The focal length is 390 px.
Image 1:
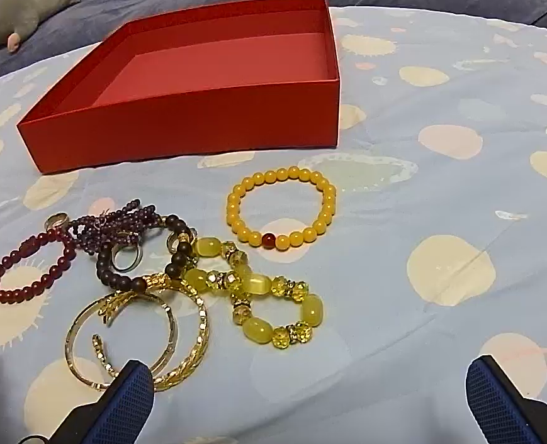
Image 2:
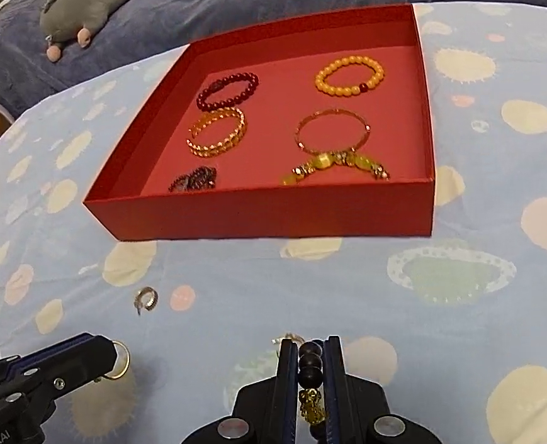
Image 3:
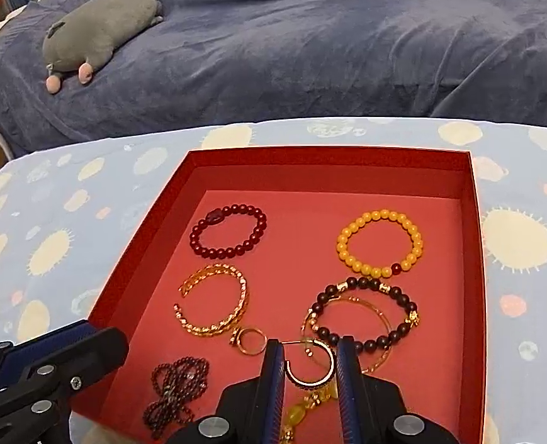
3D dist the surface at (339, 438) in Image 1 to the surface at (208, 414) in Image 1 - 5 centimetres.
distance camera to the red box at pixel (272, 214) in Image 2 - 23 centimetres.
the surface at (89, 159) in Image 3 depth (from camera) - 50 centimetres.
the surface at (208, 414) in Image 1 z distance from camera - 14 centimetres.
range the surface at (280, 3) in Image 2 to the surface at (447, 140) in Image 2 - 72 centimetres.
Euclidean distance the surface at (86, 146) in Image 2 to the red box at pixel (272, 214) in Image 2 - 32 centimetres.
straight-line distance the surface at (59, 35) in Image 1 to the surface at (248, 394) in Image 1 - 113 centimetres.
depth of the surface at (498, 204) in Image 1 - 21 centimetres.
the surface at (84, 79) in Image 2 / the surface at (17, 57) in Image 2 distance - 31 centimetres.
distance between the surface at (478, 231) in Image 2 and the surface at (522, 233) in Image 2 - 3 centimetres.
